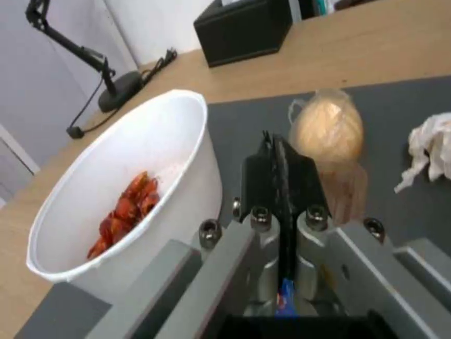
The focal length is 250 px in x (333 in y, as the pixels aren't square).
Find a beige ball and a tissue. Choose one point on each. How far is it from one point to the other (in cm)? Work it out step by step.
Beige ball: pixel (327, 129), depth ≈ 27.5 cm
Tissue: pixel (448, 136), depth ≈ 22.3 cm
Offset across the image ≈ 9.3 cm
Depth offset = 27.5 − 22.3 = 5.2 cm
Straight-line distance = √(offset across the image² + depth offset²) = √(9.3² + 5.2²) = 10.7 cm
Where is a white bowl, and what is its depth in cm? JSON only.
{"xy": [160, 138], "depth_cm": 40.7}
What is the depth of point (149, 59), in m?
0.925
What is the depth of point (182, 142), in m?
0.401
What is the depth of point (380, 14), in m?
0.497
